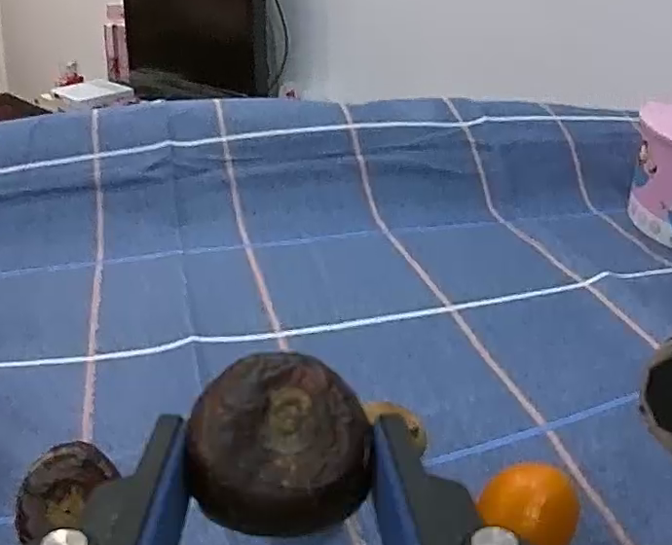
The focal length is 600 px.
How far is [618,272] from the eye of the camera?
34.7 centimetres

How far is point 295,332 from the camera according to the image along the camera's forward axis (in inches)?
11.05

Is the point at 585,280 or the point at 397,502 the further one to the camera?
the point at 585,280

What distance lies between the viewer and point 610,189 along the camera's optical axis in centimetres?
44.8

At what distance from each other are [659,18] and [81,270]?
1.058 meters

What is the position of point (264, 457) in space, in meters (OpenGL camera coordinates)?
(-0.013, -0.035, -0.106)

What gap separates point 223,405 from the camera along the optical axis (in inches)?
4.36

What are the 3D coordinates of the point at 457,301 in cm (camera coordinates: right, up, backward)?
(6.4, -1.5, -31.0)

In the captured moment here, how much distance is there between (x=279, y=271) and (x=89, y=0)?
273.9cm

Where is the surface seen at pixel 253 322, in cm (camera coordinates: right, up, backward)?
(-4.0, -2.4, -28.6)

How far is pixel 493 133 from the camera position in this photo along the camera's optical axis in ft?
1.428

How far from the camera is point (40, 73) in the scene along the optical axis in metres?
3.184

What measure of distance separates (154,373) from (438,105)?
1.012ft

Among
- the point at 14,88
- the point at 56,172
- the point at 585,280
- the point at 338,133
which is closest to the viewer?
the point at 585,280

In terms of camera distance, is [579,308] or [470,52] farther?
[470,52]

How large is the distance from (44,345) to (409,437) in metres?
0.214

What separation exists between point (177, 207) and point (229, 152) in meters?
0.053

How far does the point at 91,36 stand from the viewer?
2.554 m

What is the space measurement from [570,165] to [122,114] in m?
0.342

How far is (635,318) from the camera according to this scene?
29.3 centimetres

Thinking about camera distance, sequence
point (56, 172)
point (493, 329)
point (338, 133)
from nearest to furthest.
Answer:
point (493, 329) → point (56, 172) → point (338, 133)

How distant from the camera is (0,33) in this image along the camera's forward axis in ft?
11.666

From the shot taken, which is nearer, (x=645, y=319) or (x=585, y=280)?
(x=645, y=319)
